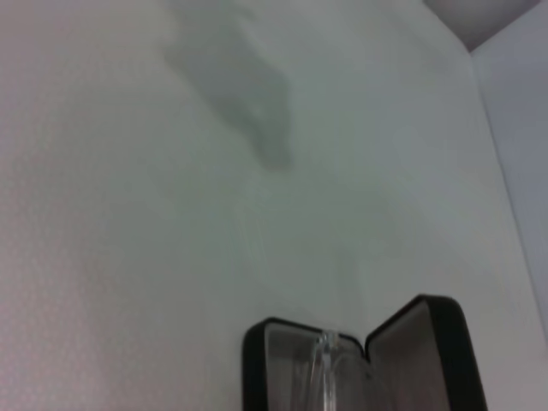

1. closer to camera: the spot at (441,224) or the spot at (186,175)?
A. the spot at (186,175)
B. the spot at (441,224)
A. the spot at (186,175)
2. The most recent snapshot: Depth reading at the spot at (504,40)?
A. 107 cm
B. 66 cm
B. 66 cm
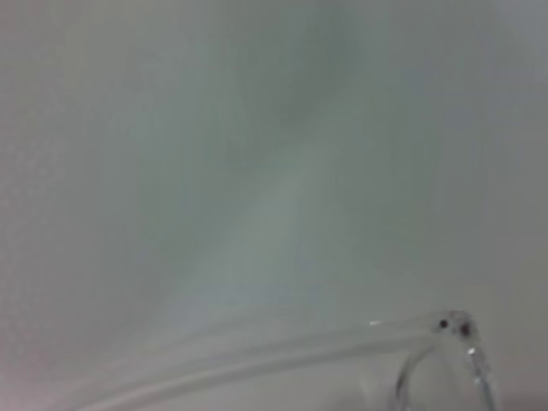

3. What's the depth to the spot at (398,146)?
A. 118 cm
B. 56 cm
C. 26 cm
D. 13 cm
C. 26 cm
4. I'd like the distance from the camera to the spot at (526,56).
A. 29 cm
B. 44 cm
A. 29 cm
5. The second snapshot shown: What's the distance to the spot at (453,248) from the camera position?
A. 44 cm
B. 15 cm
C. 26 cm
C. 26 cm
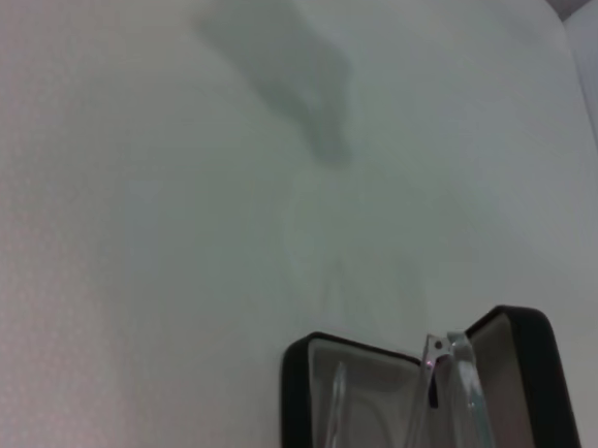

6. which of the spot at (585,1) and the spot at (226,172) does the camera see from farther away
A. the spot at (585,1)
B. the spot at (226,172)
A. the spot at (585,1)
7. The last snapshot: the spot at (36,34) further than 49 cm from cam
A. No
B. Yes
A. No
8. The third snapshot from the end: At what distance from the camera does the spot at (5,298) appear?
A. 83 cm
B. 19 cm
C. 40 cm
B. 19 cm
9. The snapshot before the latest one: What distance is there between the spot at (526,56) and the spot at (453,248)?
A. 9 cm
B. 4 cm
A. 9 cm
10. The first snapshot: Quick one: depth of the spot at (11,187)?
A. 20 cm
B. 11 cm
A. 20 cm
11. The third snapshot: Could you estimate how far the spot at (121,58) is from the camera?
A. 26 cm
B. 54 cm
A. 26 cm
